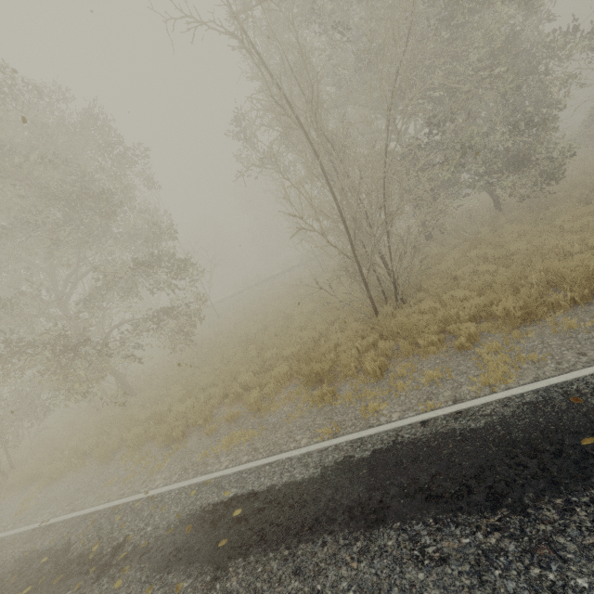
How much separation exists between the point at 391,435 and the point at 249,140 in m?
14.3

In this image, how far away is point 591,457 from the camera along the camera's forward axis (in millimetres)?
3457

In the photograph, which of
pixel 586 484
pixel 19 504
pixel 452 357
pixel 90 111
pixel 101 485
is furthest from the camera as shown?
pixel 90 111

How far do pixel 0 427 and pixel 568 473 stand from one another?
17.5m

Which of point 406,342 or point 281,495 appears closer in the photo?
point 281,495

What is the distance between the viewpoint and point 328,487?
4719mm

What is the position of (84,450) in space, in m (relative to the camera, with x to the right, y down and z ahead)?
(-7.99, 5.79, 11.20)

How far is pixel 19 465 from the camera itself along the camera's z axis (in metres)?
12.8

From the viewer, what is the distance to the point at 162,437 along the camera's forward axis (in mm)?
8805

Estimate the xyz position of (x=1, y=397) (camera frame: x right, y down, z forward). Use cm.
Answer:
(-1312, 447, 1318)

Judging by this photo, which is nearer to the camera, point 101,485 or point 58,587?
point 58,587

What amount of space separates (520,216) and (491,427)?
13032mm

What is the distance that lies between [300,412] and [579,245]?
9325 mm

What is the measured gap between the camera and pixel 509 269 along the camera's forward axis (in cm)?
856

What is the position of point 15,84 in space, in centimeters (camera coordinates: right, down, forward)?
(-869, -654, 916)

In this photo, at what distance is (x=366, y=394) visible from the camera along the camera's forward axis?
684 centimetres

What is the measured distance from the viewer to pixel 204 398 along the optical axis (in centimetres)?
1120

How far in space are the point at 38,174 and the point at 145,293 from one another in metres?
16.7

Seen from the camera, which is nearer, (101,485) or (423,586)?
(423,586)

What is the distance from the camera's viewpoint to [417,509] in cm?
378

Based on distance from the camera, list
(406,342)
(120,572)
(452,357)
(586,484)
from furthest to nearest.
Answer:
(406,342), (452,357), (120,572), (586,484)

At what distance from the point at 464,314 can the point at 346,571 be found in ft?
20.8

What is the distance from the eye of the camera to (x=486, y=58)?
11.3 metres
